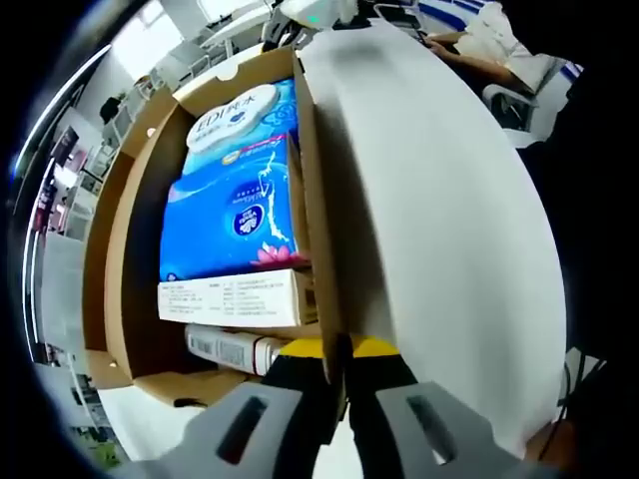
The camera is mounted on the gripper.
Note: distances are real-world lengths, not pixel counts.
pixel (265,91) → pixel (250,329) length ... 22.2 cm.
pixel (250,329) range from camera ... 15.1 cm.
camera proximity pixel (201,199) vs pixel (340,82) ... Pixel (201,199).
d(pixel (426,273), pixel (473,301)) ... 4.6 cm.
